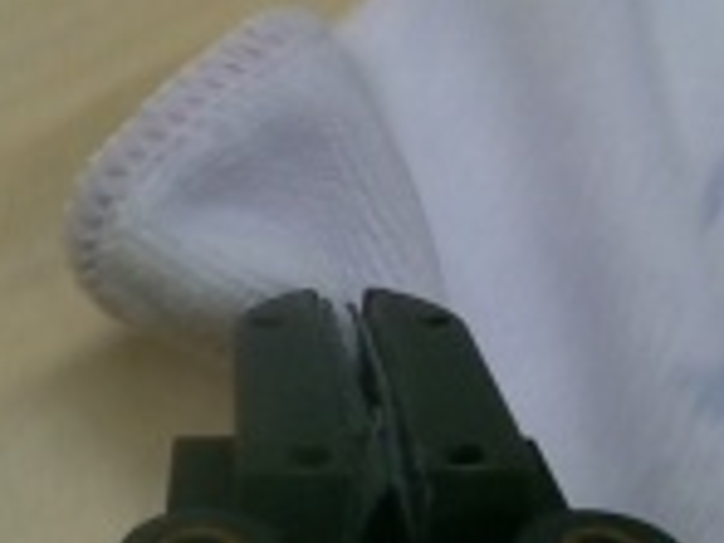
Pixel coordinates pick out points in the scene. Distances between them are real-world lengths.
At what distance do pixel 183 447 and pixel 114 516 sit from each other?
37 mm

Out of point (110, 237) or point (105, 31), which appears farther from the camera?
point (105, 31)

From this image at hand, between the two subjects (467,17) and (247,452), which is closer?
(247,452)

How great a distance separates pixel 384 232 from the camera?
0.136 meters

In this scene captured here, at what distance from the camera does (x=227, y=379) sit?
0.399 ft

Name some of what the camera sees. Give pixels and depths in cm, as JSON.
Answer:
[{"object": "stitched hem", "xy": [232, 188], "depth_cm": 12.1}]

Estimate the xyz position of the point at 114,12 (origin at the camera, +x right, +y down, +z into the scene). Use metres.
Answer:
(-0.039, -0.040, 0.164)

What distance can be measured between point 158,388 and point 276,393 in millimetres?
32

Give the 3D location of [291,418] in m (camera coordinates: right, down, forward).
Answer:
(-0.006, 0.012, 0.085)

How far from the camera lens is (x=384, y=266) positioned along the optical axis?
134 millimetres

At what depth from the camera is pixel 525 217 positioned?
0.164 meters

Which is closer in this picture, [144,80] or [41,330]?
[41,330]

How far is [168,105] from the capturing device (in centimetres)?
11.8

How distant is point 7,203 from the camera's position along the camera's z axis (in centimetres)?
13.9

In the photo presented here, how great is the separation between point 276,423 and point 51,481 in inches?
1.90

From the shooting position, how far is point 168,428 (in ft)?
0.368

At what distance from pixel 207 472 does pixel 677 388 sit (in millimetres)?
78

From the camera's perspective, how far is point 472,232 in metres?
0.160
